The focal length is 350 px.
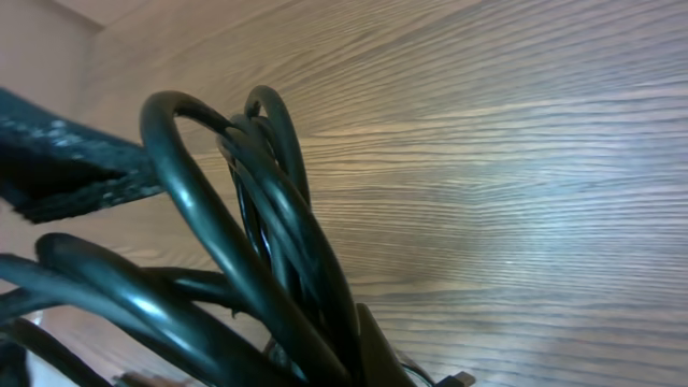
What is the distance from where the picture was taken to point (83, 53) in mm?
920

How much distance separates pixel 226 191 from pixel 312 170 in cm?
15.5

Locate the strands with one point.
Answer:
[270, 247]

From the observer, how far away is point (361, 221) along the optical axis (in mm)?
380

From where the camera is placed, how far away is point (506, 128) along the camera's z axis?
1.034ft

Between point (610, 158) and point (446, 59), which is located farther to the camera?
point (446, 59)

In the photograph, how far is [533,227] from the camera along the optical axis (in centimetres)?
29.0

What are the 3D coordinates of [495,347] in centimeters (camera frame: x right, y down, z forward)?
(12.9, 13.1, 29.0)

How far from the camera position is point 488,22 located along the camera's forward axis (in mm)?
341

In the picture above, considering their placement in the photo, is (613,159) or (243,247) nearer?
(243,247)

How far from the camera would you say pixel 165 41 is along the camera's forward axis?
2.298 feet

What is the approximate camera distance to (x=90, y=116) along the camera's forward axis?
84.0 centimetres

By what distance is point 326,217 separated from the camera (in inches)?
15.99

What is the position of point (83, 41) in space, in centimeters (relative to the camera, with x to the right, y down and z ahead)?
(-68.5, -40.1, 91.8)

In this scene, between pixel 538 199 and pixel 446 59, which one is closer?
pixel 538 199

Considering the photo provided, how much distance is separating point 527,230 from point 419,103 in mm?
163

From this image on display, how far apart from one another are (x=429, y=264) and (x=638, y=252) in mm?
157

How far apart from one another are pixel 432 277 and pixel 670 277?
0.169 metres
